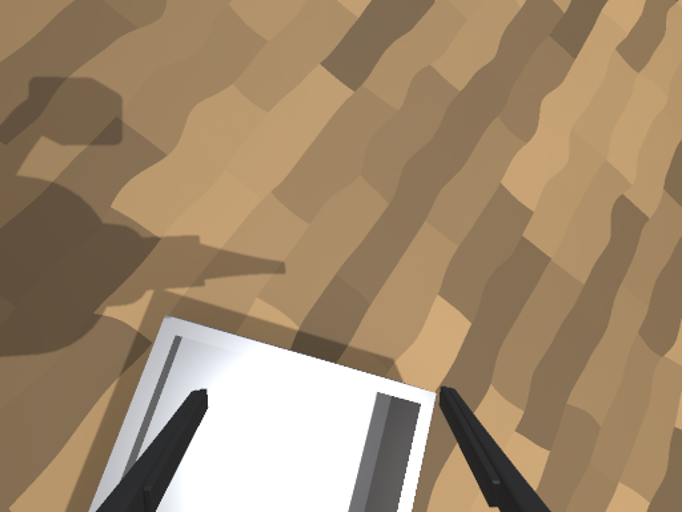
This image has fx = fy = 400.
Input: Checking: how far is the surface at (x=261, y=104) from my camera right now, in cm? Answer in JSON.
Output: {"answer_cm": 27.7}
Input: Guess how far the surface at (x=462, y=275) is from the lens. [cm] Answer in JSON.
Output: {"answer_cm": 29.9}
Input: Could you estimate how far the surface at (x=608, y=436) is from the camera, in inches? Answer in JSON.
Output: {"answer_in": 12.2}
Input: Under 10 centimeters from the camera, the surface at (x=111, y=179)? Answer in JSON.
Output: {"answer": false}
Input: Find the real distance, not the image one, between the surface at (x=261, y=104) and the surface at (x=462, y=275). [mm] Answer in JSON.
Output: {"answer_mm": 189}
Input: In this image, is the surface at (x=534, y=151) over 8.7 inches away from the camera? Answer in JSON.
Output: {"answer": true}
